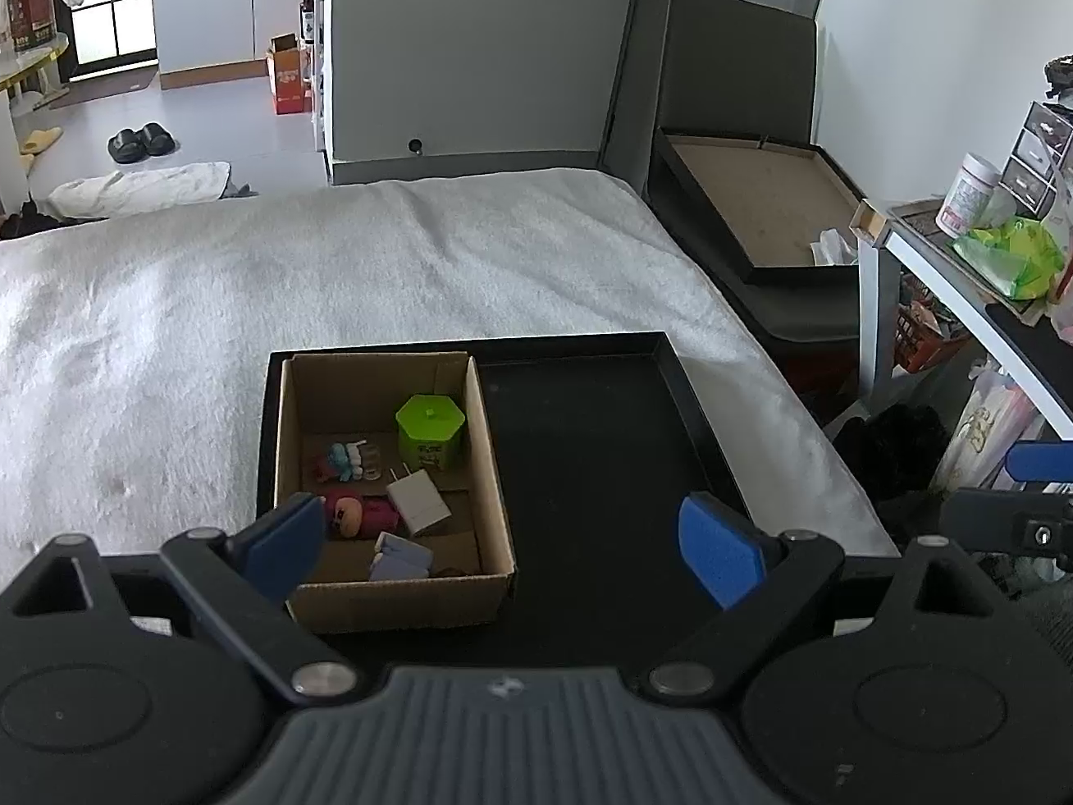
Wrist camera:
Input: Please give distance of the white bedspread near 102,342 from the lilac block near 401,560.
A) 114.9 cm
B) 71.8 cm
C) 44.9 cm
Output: C
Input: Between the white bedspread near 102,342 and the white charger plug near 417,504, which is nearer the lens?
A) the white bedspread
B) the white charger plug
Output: B
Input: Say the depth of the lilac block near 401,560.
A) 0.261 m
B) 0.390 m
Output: B
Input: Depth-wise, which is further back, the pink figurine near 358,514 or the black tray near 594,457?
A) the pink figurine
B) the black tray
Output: B
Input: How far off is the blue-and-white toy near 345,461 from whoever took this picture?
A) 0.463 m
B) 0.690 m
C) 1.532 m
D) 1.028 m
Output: A
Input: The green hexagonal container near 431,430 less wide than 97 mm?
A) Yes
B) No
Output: A
